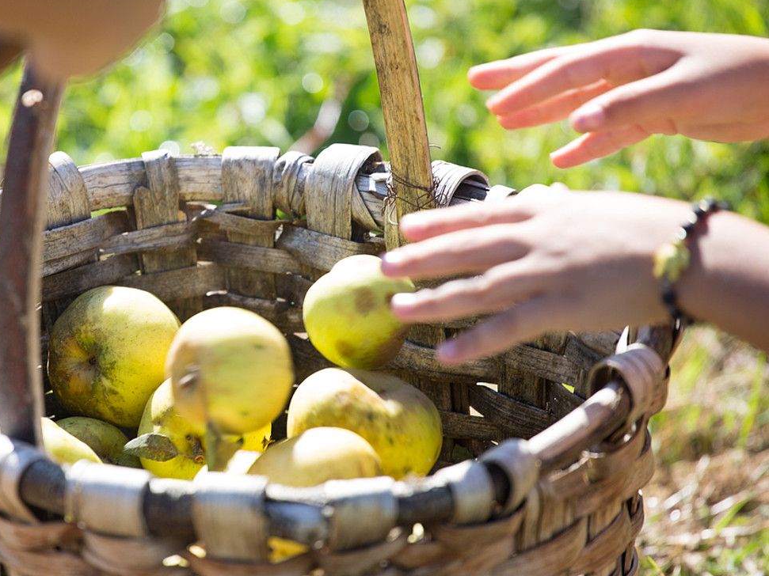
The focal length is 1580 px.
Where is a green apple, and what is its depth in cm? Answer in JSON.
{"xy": [179, 439], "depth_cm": 83.9}
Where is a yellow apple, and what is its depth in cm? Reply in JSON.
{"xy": [372, 416], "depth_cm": 79.1}
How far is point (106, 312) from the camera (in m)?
0.891
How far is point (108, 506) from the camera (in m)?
0.638
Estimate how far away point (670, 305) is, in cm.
66.3
